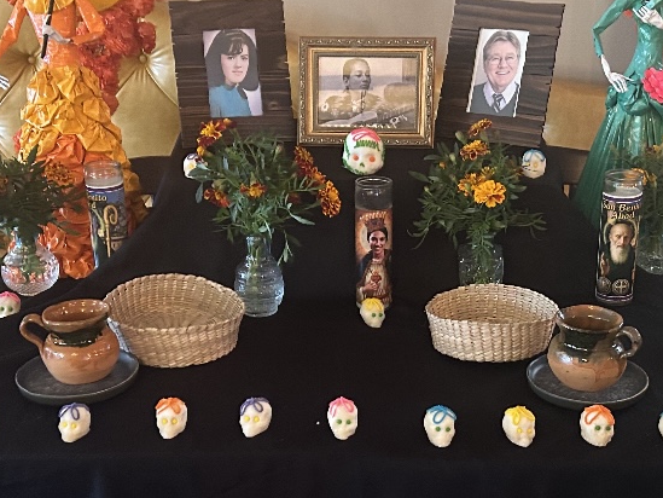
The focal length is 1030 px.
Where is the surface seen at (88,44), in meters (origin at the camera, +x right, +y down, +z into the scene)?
(-0.44, -0.37, 1.92)

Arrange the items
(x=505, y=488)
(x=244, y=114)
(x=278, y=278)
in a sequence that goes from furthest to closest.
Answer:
(x=244, y=114) → (x=278, y=278) → (x=505, y=488)

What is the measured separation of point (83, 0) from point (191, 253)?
0.48m

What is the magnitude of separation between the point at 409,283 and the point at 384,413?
357 millimetres

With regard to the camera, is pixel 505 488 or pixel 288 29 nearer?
pixel 505 488

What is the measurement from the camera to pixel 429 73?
5.94ft

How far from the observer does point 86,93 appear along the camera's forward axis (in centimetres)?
181

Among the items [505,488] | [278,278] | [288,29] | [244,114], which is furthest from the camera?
[288,29]

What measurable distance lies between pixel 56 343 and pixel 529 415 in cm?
60

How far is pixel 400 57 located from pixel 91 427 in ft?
2.88

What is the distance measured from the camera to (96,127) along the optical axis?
5.99ft

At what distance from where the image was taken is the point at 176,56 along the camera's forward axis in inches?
74.4

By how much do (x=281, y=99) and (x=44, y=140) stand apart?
43cm

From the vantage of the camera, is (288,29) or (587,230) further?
(288,29)

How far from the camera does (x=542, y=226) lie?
5.39 feet

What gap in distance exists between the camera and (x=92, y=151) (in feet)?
6.01

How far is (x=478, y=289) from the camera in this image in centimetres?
152

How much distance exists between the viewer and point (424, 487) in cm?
121

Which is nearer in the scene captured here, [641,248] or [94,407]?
[94,407]

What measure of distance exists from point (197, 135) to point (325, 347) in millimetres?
552

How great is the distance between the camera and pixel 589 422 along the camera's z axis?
1.21 meters

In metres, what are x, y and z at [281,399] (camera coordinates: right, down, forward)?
(-0.06, 0.20, 1.33)

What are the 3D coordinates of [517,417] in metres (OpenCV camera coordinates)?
(0.22, 0.20, 1.22)
